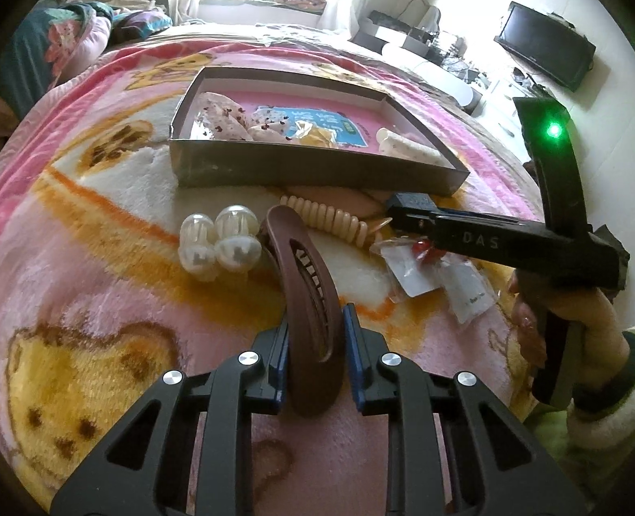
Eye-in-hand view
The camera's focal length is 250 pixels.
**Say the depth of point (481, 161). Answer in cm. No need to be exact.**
Approximately 40cm.

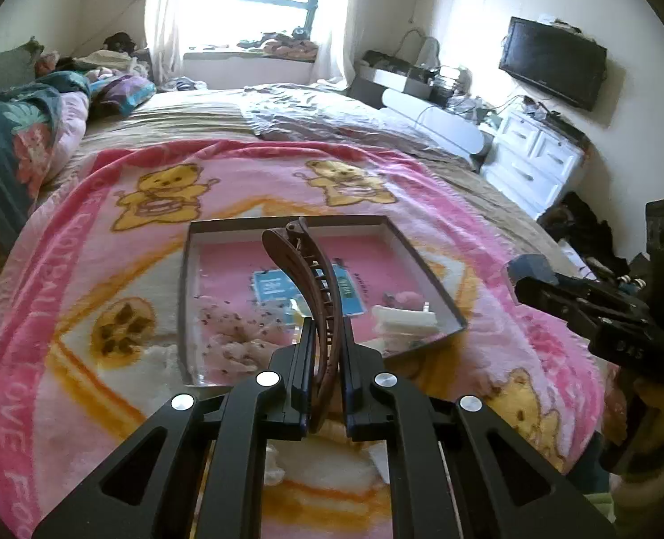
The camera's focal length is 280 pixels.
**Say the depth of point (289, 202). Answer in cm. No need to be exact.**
Approximately 47cm.

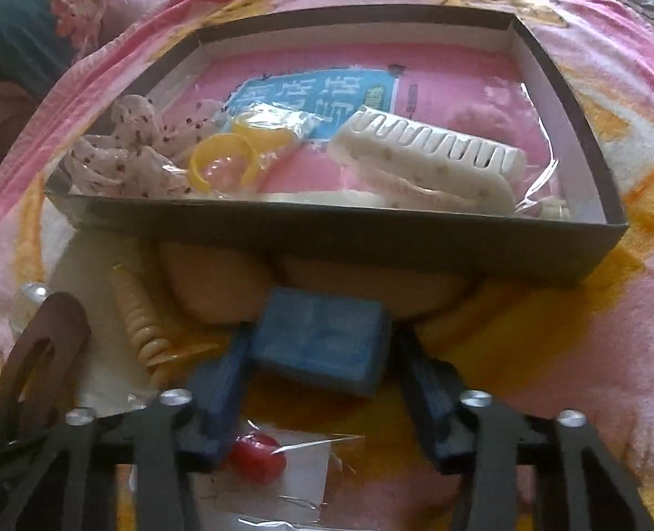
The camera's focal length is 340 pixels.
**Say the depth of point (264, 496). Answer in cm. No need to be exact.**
Approximately 8cm.

